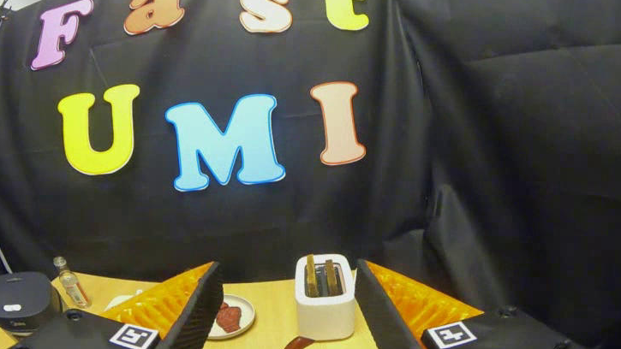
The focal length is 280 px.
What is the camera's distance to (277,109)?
83.6 centimetres

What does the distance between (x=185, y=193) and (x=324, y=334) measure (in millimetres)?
599

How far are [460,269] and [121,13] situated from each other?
155.6cm

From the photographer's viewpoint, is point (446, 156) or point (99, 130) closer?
point (99, 130)

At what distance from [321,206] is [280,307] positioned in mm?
396

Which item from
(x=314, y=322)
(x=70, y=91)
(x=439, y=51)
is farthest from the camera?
(x=439, y=51)

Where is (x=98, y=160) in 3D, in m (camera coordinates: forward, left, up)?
(0.670, 0.665, 0.036)

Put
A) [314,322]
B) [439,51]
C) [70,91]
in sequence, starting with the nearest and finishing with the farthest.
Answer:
[314,322] < [70,91] < [439,51]

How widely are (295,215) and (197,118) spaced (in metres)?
0.47

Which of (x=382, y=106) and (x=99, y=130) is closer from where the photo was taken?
(x=99, y=130)

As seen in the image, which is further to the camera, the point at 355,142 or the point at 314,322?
the point at 355,142

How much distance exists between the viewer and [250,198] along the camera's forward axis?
0.84 m

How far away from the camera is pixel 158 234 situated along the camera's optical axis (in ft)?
2.52

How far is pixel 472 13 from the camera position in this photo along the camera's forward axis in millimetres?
638

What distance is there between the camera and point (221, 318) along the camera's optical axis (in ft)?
1.89

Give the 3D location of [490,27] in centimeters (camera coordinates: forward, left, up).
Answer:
(59.8, -58.3, 49.9)

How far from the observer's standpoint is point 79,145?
0.64 meters

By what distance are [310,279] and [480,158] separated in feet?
2.20

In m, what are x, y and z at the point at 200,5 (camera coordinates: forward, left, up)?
(0.719, 0.375, 0.662)

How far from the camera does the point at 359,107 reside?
91.1cm

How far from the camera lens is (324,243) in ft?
3.01

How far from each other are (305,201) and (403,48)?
761 millimetres

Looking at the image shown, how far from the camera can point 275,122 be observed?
0.84 m
